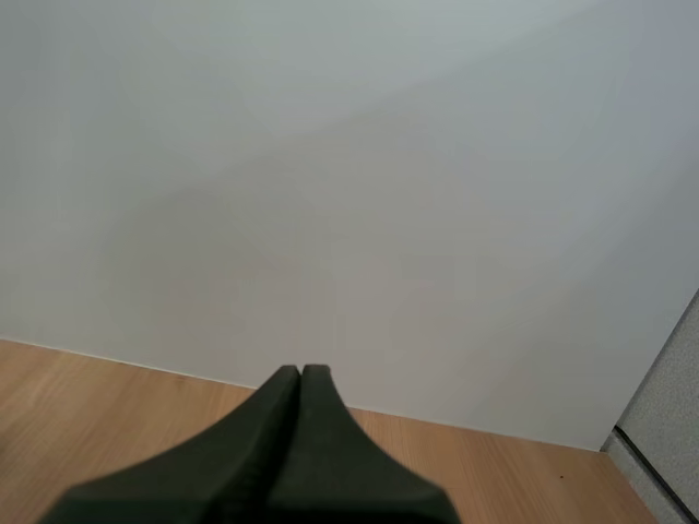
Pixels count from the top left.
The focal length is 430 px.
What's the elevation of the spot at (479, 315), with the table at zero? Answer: Its height is 6 inches.
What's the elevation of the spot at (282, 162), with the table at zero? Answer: Its height is 10 inches.
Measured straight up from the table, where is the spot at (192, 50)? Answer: It's 13 inches up.
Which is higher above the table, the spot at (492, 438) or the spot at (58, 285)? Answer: It's the spot at (58, 285).
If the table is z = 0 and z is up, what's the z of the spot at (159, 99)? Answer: Its height is 11 inches.
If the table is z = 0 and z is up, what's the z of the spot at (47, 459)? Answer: It's 0 inches up.
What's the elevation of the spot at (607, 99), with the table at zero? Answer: It's 15 inches up.
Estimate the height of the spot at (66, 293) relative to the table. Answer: It's 3 inches up.
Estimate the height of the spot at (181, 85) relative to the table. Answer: It's 12 inches up.
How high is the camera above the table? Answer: It's 13 inches up.
